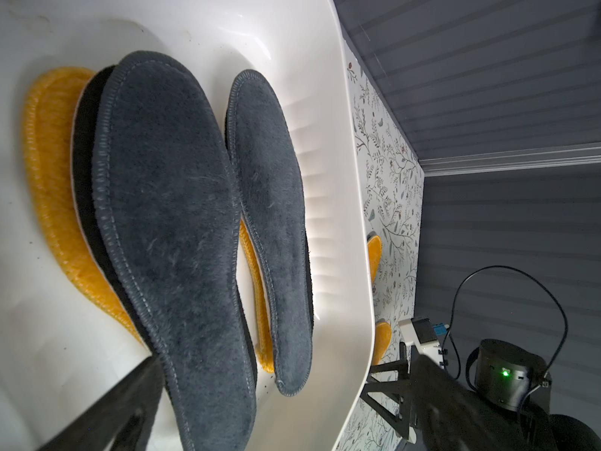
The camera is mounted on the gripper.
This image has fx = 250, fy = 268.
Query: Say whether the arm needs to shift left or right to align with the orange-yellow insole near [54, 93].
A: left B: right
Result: A
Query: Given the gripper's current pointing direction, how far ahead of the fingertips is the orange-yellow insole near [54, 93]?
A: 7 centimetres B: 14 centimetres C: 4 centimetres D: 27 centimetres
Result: A
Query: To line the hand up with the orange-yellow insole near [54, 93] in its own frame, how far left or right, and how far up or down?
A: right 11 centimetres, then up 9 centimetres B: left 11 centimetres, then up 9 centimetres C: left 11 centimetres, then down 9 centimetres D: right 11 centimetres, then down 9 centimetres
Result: B
